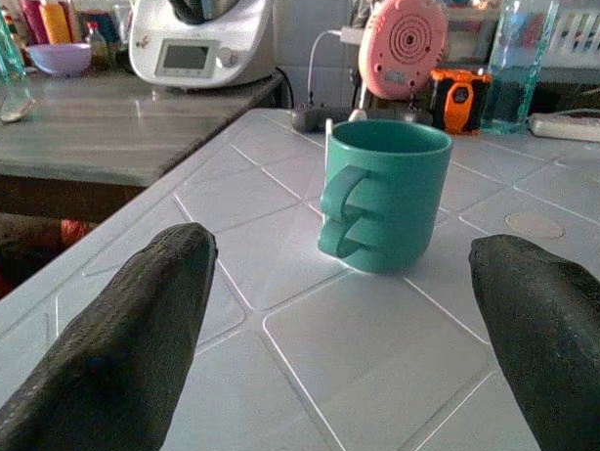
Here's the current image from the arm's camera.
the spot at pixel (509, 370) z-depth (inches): 3.3
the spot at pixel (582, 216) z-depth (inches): 14.4
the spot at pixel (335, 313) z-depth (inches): 9.7
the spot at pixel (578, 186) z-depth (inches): 16.7
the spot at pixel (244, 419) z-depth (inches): 7.2
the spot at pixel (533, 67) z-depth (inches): 21.7
